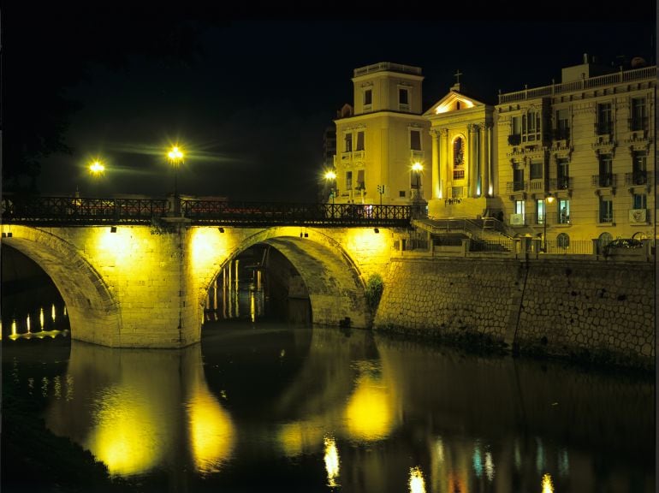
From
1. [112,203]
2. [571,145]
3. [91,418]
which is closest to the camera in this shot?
[91,418]

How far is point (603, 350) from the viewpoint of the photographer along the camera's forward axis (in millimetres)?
30172

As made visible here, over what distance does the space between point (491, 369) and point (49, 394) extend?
16.1 meters

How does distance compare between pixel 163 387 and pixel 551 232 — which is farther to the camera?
pixel 551 232

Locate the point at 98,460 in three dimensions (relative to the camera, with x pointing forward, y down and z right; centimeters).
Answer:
(2066, 542, -586)

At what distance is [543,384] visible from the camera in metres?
28.5

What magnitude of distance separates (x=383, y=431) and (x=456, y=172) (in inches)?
1249

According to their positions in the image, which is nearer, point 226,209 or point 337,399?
point 337,399

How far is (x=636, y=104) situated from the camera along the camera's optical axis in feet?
134

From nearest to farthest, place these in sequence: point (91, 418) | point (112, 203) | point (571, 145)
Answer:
point (91, 418), point (112, 203), point (571, 145)

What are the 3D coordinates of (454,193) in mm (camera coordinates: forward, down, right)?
(52406, -3445, 8076)

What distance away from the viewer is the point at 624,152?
4159 cm

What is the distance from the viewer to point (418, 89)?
5803 cm

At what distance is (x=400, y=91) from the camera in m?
57.0

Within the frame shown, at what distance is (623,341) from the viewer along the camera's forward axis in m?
29.5

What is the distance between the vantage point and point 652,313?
94.6 feet

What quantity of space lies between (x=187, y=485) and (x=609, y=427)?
12422 mm

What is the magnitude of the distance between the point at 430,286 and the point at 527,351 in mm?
7679

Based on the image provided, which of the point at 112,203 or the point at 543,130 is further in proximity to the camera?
the point at 543,130

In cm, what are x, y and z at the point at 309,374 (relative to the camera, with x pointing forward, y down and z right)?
(3173, 499, -78)

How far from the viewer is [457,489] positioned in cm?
1872

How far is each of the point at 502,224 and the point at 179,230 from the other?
19519mm

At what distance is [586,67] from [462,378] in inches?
857
